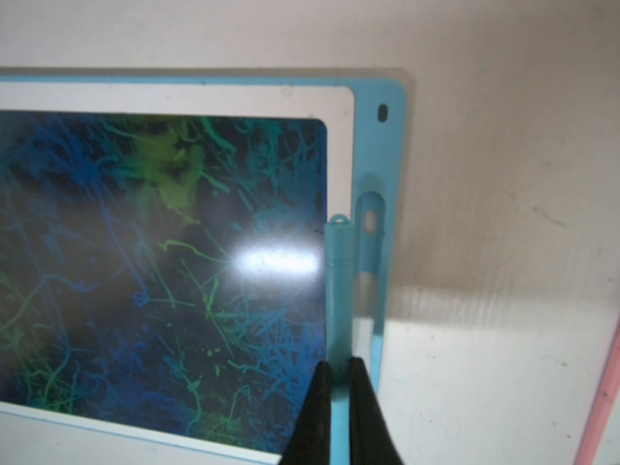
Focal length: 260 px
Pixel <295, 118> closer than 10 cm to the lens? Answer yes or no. yes
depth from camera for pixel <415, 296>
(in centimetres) 10.1 cm
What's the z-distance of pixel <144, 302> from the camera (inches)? 5.0 in
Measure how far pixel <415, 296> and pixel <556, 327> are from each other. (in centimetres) 5.5 cm
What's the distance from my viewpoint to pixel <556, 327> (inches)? 3.7 in
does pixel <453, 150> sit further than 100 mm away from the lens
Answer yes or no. no
